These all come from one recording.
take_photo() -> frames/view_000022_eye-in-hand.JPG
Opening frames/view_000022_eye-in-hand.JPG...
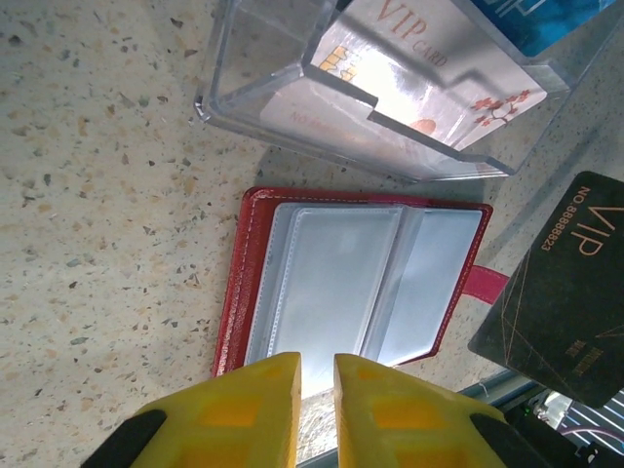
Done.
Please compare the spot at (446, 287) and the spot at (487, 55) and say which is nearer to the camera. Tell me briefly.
That would be the spot at (487, 55).

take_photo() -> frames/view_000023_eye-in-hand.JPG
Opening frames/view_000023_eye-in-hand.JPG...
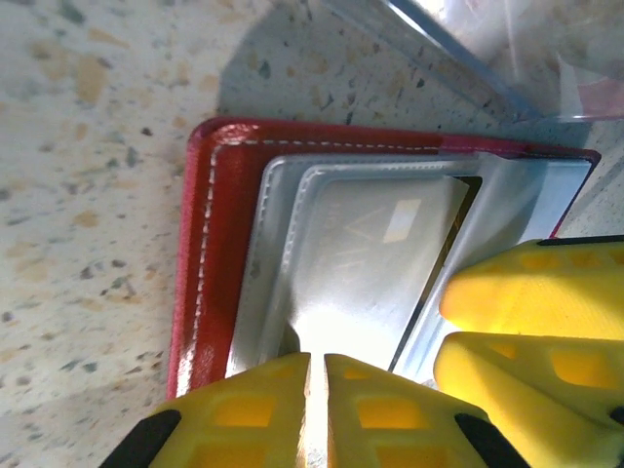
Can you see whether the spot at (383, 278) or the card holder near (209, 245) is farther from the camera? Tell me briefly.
It's the spot at (383, 278).

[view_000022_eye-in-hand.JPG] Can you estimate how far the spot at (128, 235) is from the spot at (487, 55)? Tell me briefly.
117 millimetres or so.

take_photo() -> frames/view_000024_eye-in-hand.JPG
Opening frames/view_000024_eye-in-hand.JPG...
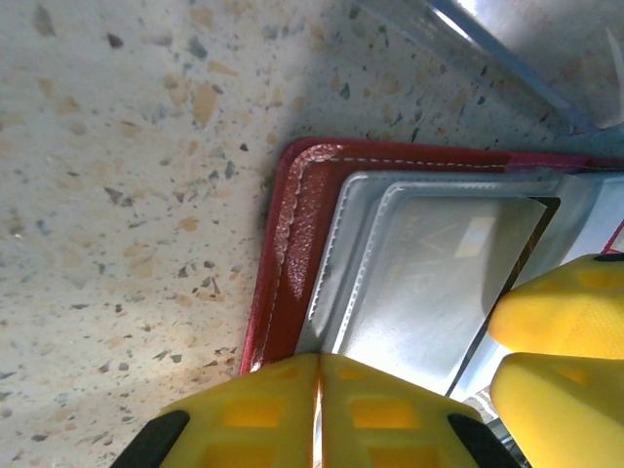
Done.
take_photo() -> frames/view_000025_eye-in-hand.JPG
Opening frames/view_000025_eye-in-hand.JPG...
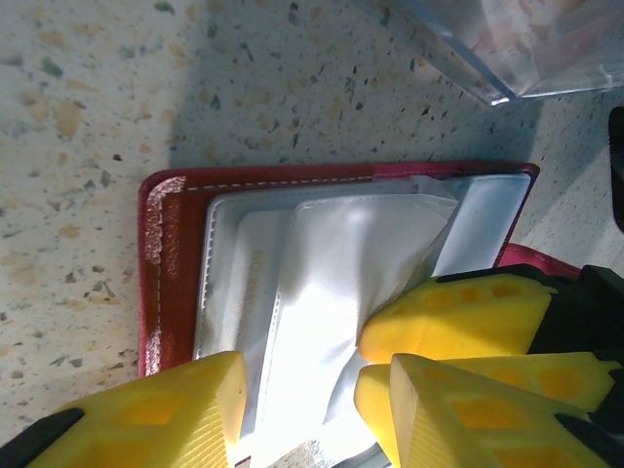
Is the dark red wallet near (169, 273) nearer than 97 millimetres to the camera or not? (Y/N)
Y

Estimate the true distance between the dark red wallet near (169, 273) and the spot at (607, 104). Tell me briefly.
Around 217 millimetres.

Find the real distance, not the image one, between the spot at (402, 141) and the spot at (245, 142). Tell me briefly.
It's about 49 millimetres.

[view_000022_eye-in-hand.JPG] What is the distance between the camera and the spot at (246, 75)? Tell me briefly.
Its depth is about 114 millimetres.

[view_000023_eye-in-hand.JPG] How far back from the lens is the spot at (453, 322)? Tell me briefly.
It's about 125 millimetres away.

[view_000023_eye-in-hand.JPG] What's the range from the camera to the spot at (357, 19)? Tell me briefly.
The depth is 63 millimetres.

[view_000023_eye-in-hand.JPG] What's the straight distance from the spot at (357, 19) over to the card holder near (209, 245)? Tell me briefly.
They're about 45 millimetres apart.

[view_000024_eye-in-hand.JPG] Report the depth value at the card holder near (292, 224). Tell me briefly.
Roughly 68 millimetres.

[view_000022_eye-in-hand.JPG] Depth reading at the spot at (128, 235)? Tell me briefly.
It's 113 millimetres away.

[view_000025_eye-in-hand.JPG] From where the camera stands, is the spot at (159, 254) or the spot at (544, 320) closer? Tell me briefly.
The nearer one is the spot at (159, 254).

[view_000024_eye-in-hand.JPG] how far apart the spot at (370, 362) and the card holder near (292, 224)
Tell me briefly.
Looks like 54 millimetres.

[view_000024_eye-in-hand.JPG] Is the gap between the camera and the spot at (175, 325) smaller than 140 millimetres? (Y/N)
Y

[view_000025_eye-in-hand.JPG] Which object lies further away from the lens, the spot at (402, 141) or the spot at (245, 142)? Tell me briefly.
My answer is the spot at (402, 141).

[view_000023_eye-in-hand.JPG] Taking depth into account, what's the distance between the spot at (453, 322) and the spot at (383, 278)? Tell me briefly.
About 43 millimetres apart.

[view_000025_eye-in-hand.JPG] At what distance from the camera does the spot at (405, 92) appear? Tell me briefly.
Around 99 millimetres.

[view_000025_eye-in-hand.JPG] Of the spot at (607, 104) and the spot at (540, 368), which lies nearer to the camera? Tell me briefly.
Looks like the spot at (540, 368).

